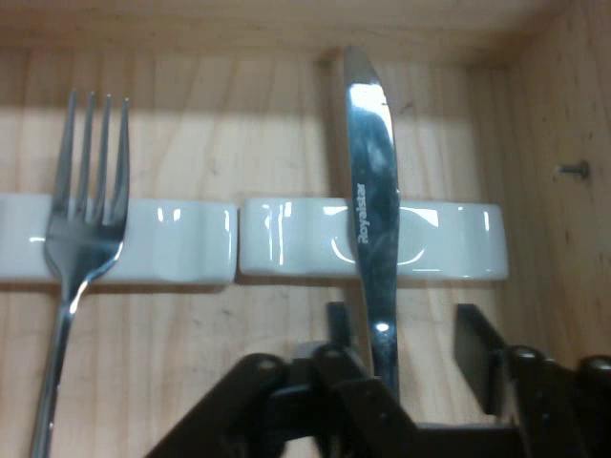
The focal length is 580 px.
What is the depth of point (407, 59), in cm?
27.4
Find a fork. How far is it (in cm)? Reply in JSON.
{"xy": [85, 205], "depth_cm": 22.3}
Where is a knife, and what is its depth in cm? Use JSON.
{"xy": [368, 172], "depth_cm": 24.7}
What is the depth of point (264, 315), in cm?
23.8
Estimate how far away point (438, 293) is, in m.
0.25
